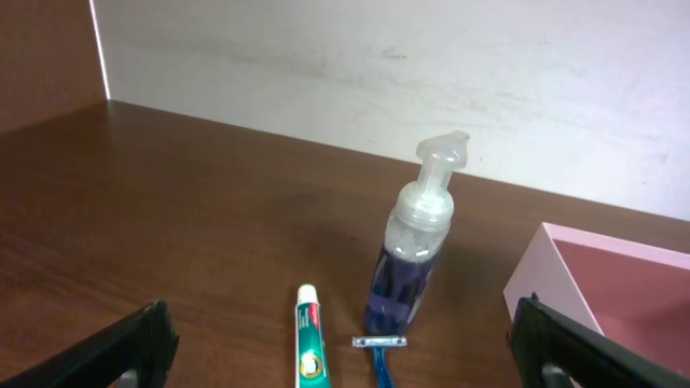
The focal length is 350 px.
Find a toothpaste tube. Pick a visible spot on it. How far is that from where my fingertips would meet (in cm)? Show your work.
Where the fingertips would meet: pixel (342, 318), depth ≈ 9.5 cm
Toothpaste tube: pixel (315, 372), depth ≈ 24.5 cm
Forward = object depth - fingertip depth = 24.5 - 9.5 = 15.0 cm
Right of the fingertips ≈ -2.1 cm
Down from the fingertips ≈ 9.2 cm
Total distance = √(forward² + right² + down²) = √(15.0² + (-2.1)² + 9.2²) = 17.7 cm
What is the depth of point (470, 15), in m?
0.51
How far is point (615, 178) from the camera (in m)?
0.58
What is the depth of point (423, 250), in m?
0.25
